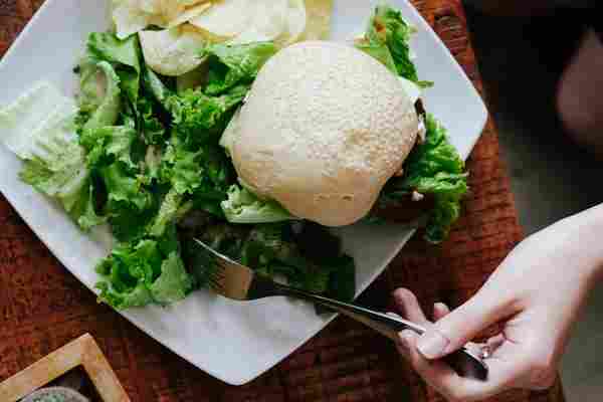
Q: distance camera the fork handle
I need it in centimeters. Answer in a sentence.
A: The distance between the camera and the fork handle comes out to 66.5 centimeters.
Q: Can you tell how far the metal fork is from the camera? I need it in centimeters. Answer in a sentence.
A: In this image, the depth of the metal fork is roughly 66.7 centimeters.
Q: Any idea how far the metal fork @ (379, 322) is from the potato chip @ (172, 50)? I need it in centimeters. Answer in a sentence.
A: Measured point to point, the metal fork @ (379, 322) and the potato chip @ (172, 50) are 20.1 centimeters apart.
